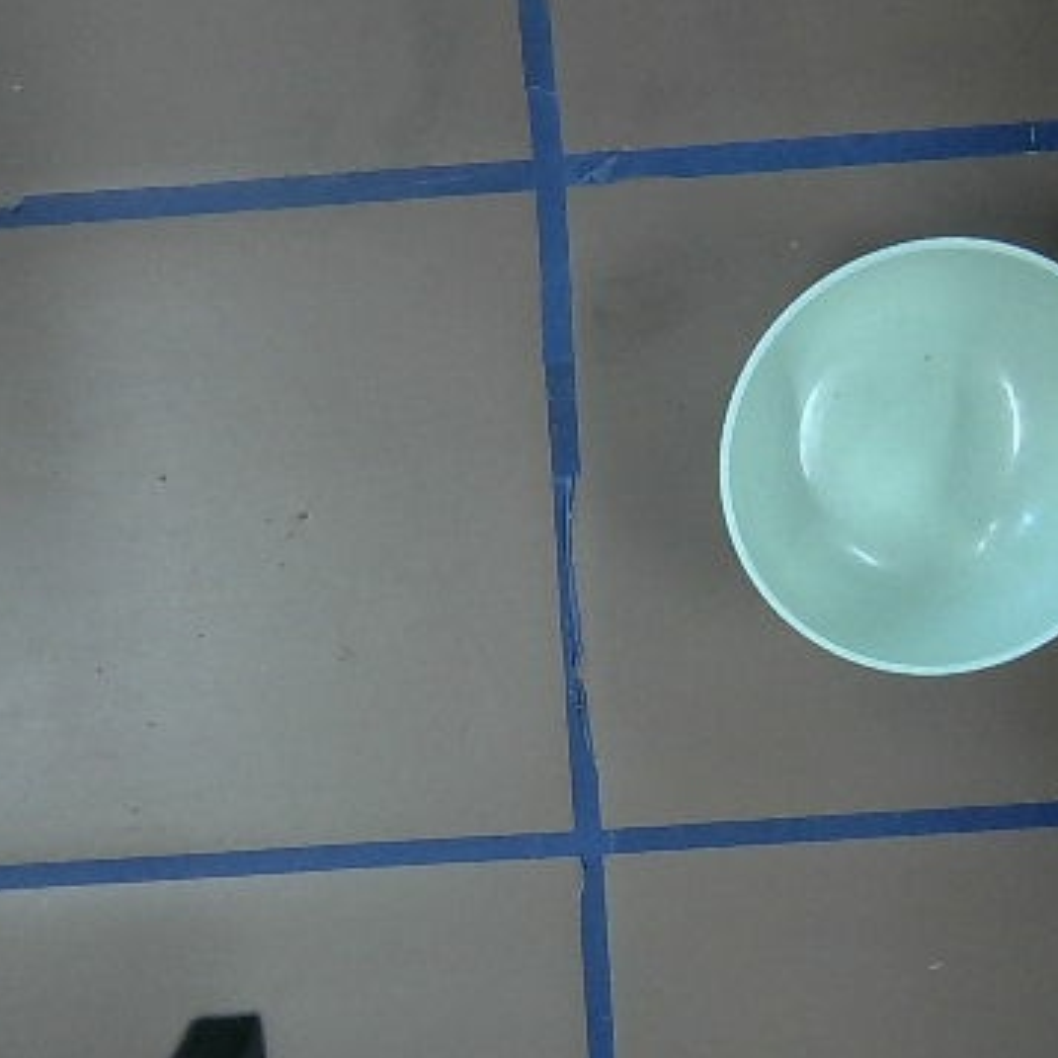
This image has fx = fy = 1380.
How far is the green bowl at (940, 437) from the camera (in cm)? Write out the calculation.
True size ≈ 13.5 cm
Edges: (940, 238), (940, 674)
Apparent size = 674 - 238 = 436 px
Depth = focal length × true size / apparent size = 1380 × 13.5 / 436 = 42.7 cm
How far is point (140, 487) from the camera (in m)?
0.479
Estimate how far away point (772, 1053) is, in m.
0.529
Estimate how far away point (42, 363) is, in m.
0.470
